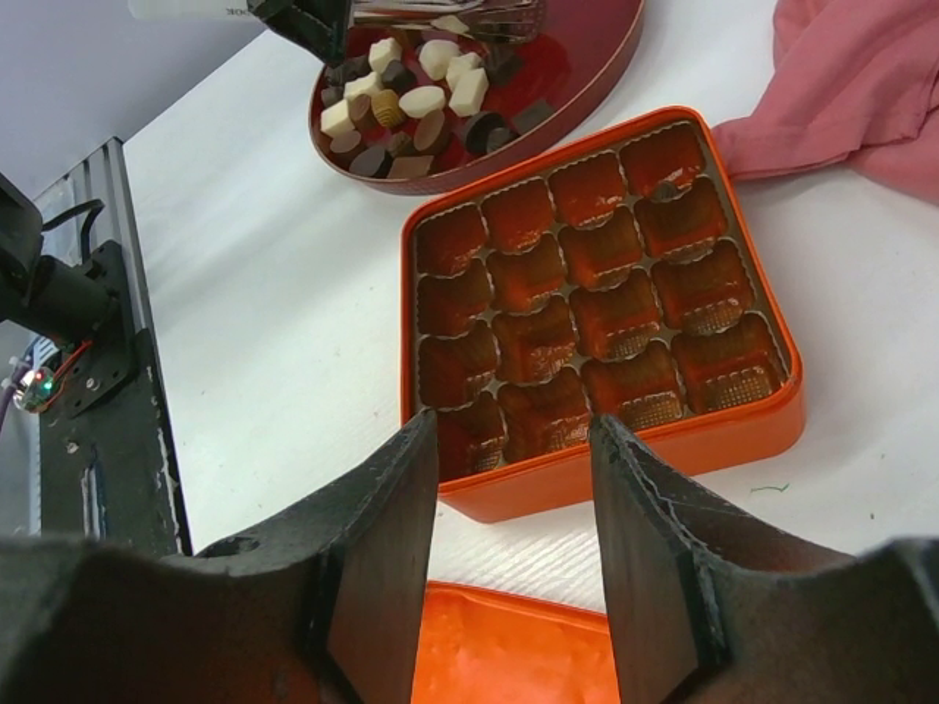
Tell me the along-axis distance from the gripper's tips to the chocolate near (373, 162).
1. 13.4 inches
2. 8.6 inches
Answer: 1
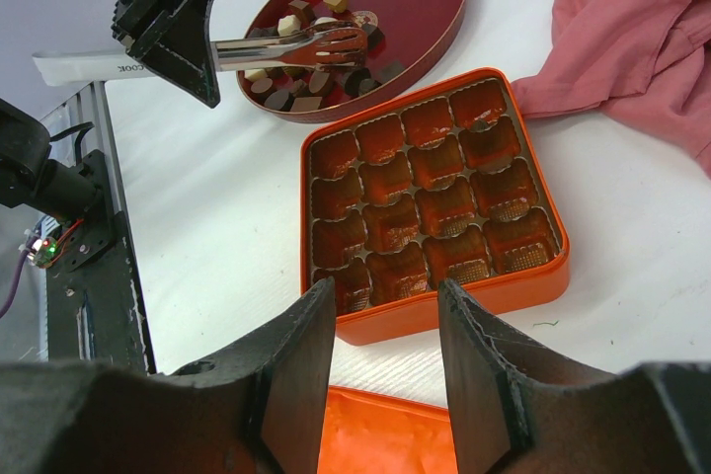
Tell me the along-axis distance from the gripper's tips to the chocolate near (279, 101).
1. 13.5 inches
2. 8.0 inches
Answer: 1
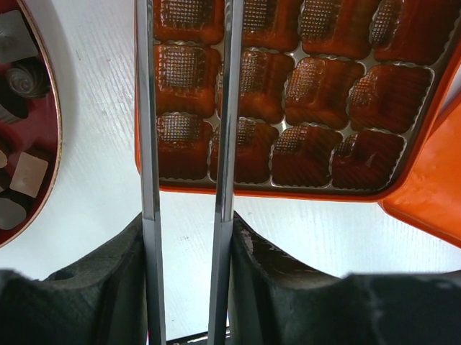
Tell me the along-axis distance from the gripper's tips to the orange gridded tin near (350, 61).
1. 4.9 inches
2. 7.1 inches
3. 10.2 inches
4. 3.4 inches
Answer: 4
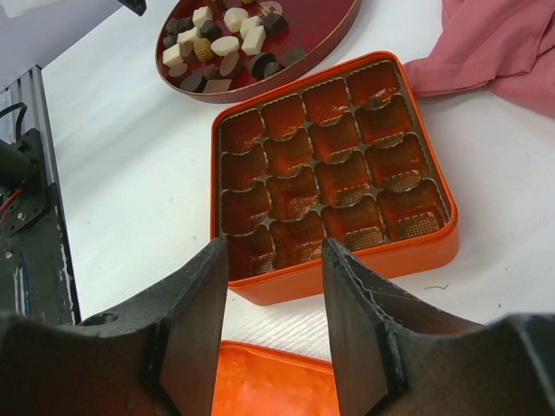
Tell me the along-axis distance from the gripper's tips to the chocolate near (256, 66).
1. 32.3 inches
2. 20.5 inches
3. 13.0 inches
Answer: 3
